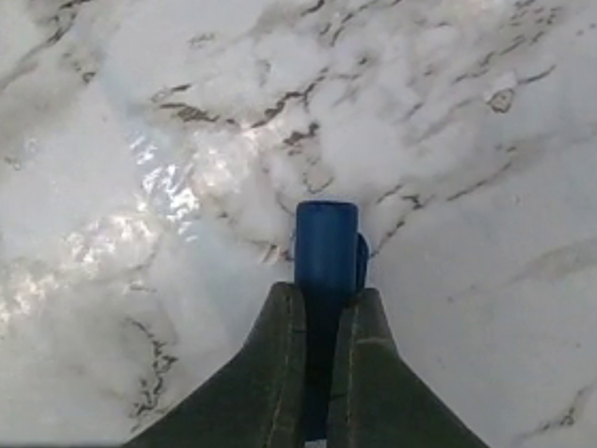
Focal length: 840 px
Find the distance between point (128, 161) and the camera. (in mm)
159 mm.
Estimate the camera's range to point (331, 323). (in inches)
5.0 in or so.
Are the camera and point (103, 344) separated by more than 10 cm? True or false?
true
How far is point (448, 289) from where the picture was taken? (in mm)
It's about 154 mm away.
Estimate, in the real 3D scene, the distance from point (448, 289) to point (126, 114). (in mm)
Straight line: 68 mm.
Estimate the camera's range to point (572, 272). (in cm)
The camera is 15.2 cm from point (572, 272).
